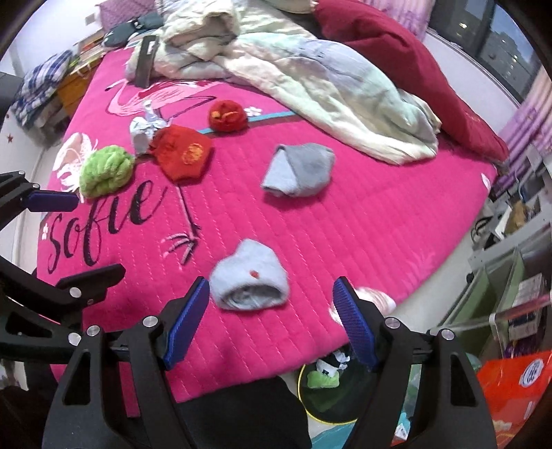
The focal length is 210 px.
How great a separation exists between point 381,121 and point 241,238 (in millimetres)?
297

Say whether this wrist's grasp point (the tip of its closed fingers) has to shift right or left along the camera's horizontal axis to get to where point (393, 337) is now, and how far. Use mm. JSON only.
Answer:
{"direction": "right", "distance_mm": 45}

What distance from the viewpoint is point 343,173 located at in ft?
0.905

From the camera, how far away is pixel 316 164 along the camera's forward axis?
0.225 meters

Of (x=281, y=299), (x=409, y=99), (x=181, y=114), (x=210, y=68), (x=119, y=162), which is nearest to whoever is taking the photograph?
(x=281, y=299)

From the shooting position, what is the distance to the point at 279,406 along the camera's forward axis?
15.2 cm

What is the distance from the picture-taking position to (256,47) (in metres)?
0.316

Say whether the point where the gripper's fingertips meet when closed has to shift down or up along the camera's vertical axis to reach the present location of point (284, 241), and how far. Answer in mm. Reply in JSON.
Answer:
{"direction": "up", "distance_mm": 21}

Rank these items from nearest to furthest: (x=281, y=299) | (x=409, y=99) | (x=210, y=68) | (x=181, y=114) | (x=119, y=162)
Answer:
(x=281, y=299)
(x=119, y=162)
(x=409, y=99)
(x=181, y=114)
(x=210, y=68)

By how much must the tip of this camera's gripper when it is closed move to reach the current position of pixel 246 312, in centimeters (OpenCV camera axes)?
(-2.6, 4.7, 6.5)

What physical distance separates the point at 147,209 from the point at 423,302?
963mm

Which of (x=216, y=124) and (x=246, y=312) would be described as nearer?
(x=246, y=312)

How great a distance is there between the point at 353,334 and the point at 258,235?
0.513ft

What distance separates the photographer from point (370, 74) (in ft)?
0.801

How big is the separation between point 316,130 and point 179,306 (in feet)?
1.073

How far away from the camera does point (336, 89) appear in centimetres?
28.0

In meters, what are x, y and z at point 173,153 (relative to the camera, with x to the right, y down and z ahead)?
(-0.122, -0.090, 0.231)

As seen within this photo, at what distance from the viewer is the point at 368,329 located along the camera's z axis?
0.073 m

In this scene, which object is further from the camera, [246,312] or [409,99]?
[409,99]

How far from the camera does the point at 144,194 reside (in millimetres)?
238

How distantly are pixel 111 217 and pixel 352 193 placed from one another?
0.318 metres

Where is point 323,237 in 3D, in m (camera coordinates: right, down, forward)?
(0.058, 0.012, 0.233)

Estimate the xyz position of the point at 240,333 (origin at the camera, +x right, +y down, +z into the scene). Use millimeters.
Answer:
(-30, 102, 185)

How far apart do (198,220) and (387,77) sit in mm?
355

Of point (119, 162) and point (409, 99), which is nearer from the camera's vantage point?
point (119, 162)

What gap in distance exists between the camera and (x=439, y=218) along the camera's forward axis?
267 mm

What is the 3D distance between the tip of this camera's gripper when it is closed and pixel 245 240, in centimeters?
8.3
